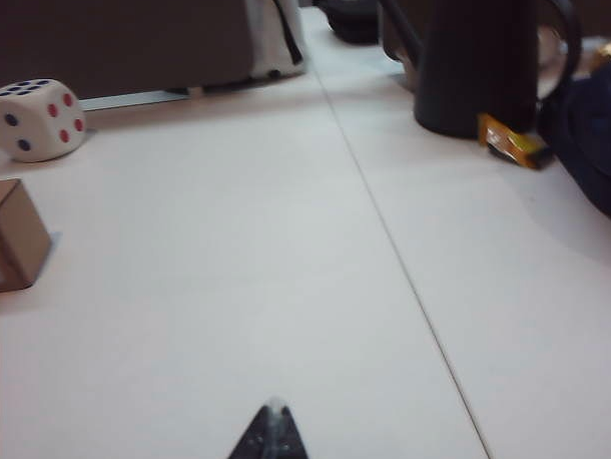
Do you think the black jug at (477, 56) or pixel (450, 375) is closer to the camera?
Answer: Pixel (450, 375), I think.
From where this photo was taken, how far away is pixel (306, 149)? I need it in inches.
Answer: The camera is 21.2 inches from pixel (306, 149).
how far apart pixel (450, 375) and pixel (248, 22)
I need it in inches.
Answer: My estimate is 23.3 inches.
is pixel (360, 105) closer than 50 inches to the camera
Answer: yes
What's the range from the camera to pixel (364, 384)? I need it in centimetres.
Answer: Pixel (364, 384) sits about 26.4 centimetres away.
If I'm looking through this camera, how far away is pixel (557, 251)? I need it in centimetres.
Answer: Maybe 34.6 centimetres.
